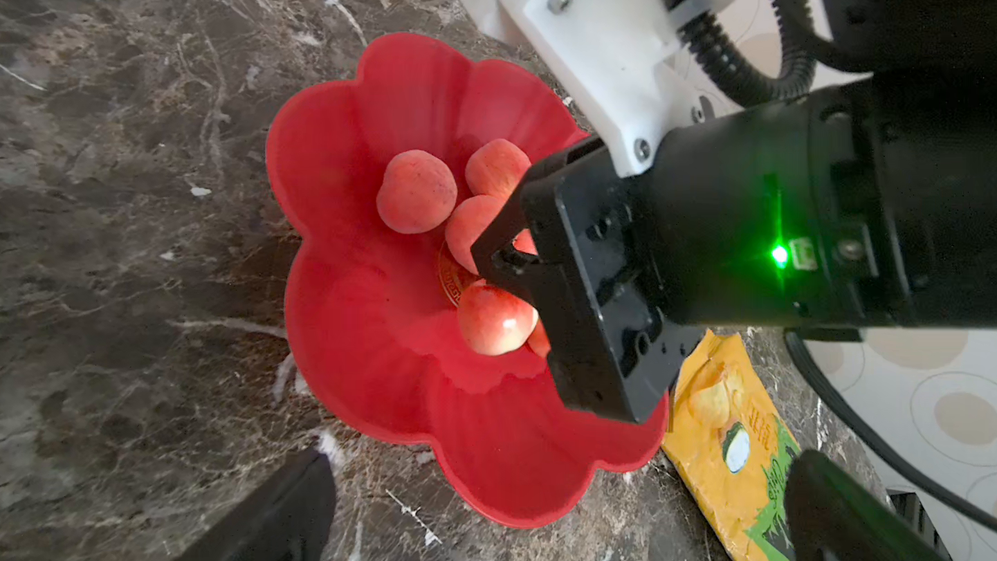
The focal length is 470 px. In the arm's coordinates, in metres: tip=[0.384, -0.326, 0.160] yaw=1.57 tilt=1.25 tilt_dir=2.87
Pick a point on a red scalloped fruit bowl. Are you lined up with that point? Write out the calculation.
Red scalloped fruit bowl: pixel (391, 367)
Where the gripper would land, going straight down: (323, 544)
Offset right in the picture ≈ 0.004 m
Offset up in the picture ≈ 0.062 m
Picture right, in the arm's axes = (cos(yaw), sin(yaw)) = (cos(1.57), sin(1.57)) = (0.001, 1.000)
Picture up, in the arm's axes = (-sin(yaw), cos(yaw)) = (-1.000, 0.001)
Move = offset right × picture right + offset up × picture up = 0.004 × (0.001, 1.000) + 0.062 × (-1.000, 0.001) = (-0.062, 0.004) m
Goal = tip + move = (0.384, -0.326) + (-0.062, 0.004) = (0.322, -0.322) m
Length of the move = √((-0.062)² + 0.004²) = 0.062 m
Lined up (within 0.02 m)? 0.062 ≥ 0.02, so no
